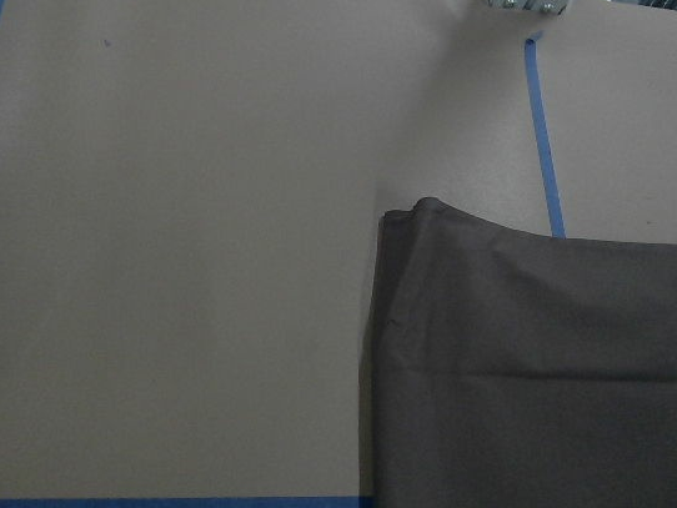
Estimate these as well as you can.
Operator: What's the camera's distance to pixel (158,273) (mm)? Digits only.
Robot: 350
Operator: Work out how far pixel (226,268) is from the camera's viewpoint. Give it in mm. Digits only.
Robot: 358
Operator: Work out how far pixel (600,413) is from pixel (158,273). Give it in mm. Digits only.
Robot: 285
